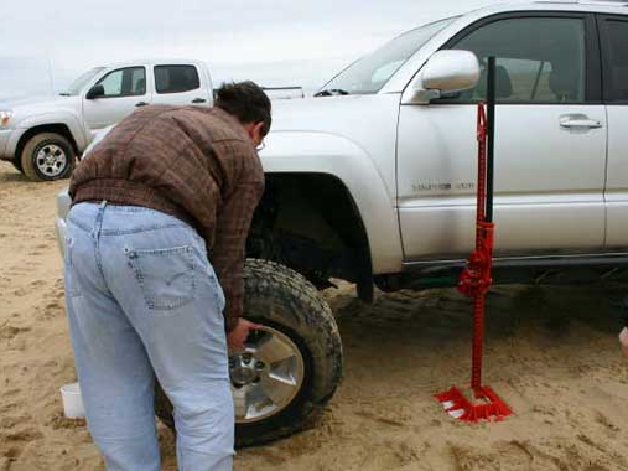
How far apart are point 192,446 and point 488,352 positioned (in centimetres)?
227

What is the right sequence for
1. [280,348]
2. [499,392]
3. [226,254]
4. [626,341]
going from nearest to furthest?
[626,341] → [226,254] → [280,348] → [499,392]

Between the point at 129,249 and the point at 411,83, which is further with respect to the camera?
the point at 411,83

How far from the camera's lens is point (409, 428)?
299 centimetres

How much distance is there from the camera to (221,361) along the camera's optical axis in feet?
6.68

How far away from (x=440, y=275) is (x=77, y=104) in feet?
27.4

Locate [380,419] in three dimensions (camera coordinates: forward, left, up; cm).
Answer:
(308, -31, -86)

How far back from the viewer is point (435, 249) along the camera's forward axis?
123 inches

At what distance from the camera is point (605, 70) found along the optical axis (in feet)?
11.0

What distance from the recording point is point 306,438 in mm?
2912

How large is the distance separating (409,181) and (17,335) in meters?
2.78

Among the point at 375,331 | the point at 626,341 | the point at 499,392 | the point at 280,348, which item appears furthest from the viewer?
the point at 375,331

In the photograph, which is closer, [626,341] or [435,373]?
[626,341]

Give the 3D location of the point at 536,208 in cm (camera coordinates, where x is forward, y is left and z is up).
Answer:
(316, -106, 13)

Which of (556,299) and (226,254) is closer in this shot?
(226,254)

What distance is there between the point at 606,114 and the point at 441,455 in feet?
5.99

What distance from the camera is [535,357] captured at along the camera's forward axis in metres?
3.71

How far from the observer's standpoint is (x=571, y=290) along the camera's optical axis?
15.9 ft

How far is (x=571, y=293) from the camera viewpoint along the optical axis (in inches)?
188

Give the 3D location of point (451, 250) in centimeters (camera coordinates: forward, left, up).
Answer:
(316, -66, -7)

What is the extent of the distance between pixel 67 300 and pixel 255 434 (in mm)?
1102

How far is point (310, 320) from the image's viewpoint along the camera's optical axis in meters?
2.70

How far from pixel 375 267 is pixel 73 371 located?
1848 mm
